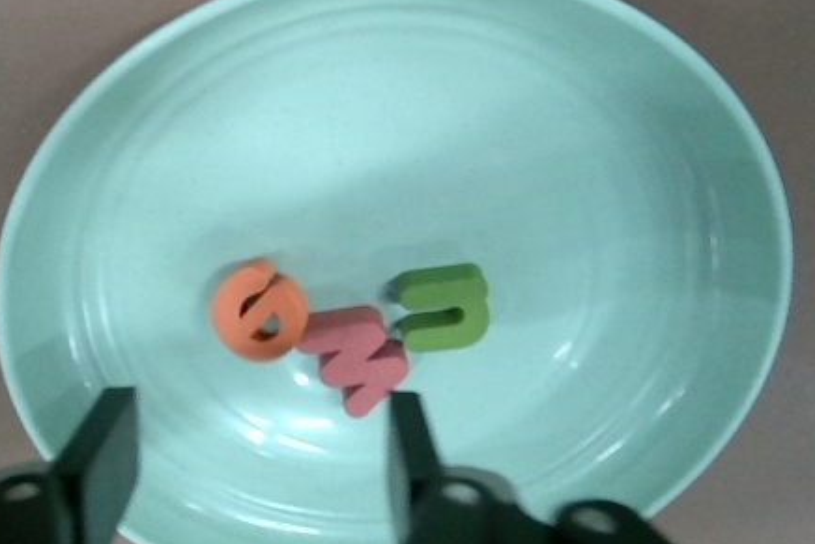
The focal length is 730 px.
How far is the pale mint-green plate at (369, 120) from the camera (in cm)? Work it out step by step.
True size ≈ 19.1 cm
Opposite edges: (10, 384), (767, 151)
Size in the image = sqrt((767 - 10)^2 + (384 - 151)^2) = 792 px
Depth = focal length * true size / size in the image = 730 * 19.1 / 792 = 17.6 cm
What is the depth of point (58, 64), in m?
0.18
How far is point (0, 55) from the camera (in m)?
0.18
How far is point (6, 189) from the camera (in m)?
0.19
